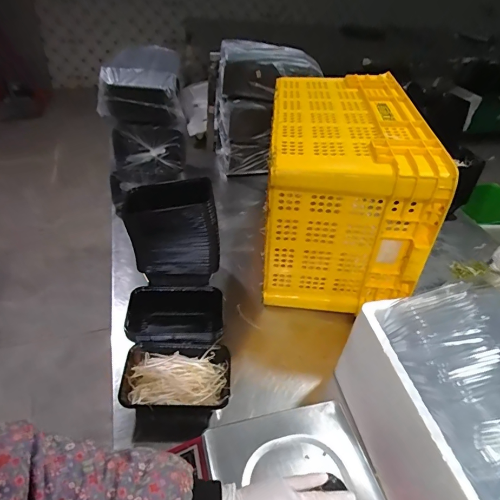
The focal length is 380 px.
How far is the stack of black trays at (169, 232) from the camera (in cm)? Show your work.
Endpoints: (171, 181), (170, 286)
Physical span ≈ 23.1 cm
Span in pixels = √((171 − 170)² + (286 − 181)²) = 105 px
Depth = focal length × physical span ÷ span in pixels = 380 × 23.1 ÷ 105 = 83.6 cm
